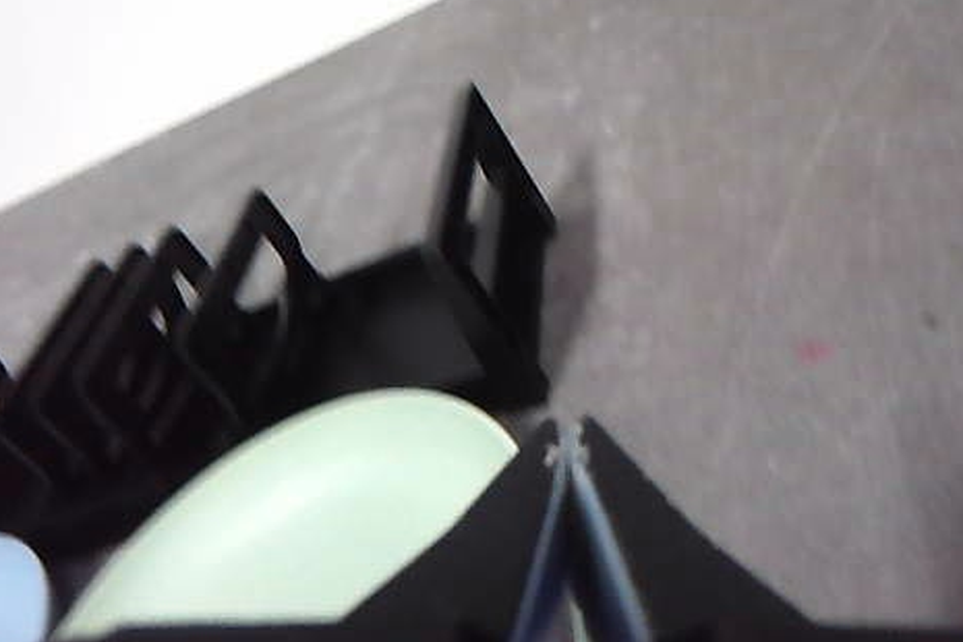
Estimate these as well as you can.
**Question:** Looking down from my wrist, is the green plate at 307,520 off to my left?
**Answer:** yes

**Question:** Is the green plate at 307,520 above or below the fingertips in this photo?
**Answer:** below

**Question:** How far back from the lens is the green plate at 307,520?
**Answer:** 33.1 centimetres

